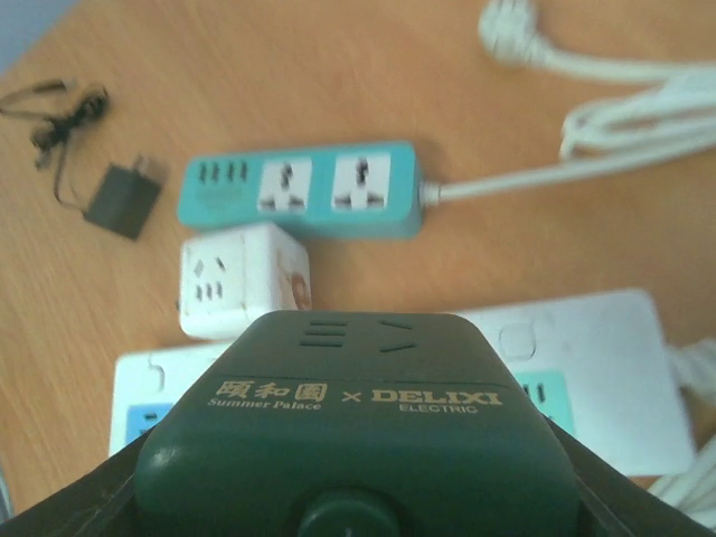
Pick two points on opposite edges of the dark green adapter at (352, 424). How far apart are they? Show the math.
True span ~ 5.1 cm
Edge pixels: (160, 424), (546, 424)
Apparent span = 546 - 160 = 386 px
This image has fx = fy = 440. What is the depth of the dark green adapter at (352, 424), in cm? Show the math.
Distance = focal length * true span / apparent span = 440 * 5.1 / 386 = 5.8 cm
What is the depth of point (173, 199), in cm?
33.4
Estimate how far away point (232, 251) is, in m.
0.237
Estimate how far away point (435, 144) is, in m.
0.280
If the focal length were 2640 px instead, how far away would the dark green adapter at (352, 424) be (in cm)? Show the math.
Distance = focal length * true span / apparent span = 2640 * 5.1 / 386 = 34.9 cm
